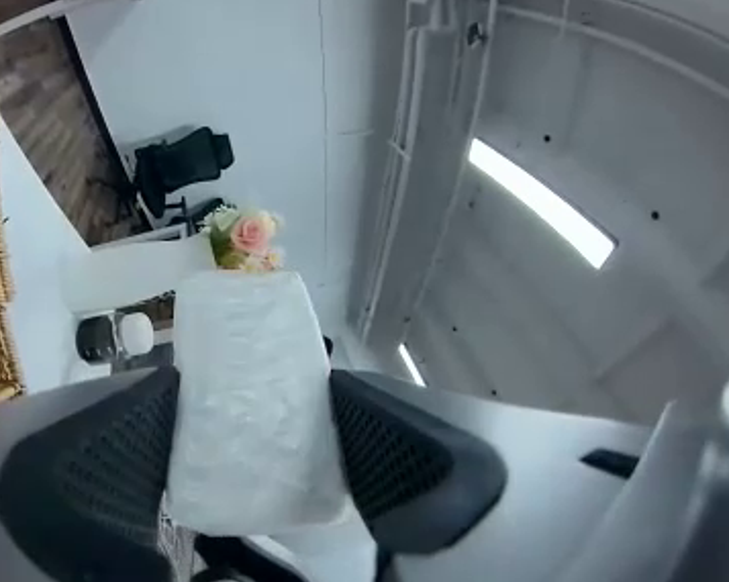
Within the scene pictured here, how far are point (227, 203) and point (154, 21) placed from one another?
1829mm

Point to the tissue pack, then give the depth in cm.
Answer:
[250,407], 9.2 cm

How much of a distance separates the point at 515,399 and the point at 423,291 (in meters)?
1.703

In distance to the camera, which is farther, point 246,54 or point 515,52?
point 515,52

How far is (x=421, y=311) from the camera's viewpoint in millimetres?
5198

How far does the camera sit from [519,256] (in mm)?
3226

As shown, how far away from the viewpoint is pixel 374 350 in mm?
5408

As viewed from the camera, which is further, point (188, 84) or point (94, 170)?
point (188, 84)

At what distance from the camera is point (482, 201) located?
11.111 feet

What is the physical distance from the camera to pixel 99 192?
1607 millimetres

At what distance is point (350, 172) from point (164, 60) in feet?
7.185

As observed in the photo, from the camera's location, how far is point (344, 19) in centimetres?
200.2

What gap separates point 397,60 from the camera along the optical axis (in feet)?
8.203

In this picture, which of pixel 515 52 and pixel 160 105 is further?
pixel 515 52

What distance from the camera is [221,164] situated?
227.4cm

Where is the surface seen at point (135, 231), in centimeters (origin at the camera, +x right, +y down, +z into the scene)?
(-204.6, -47.9, 224.6)

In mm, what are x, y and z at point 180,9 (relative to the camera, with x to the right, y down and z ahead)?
(-1175, -2023, 1353)

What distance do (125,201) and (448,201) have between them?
10.406 feet
